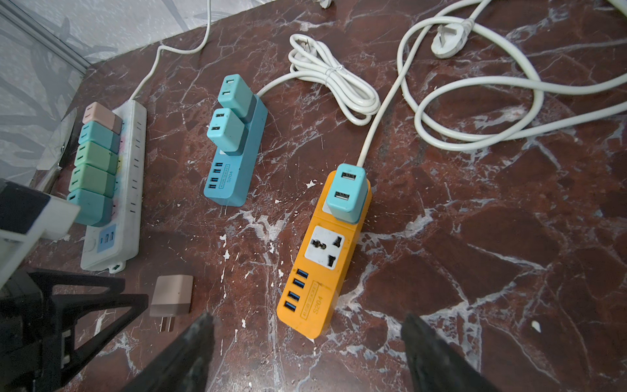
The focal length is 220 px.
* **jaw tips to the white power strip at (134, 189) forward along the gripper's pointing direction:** 27.5 cm
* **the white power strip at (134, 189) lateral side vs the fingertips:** Left
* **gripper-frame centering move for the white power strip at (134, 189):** 29.4 cm to the left, 6.8 cm down
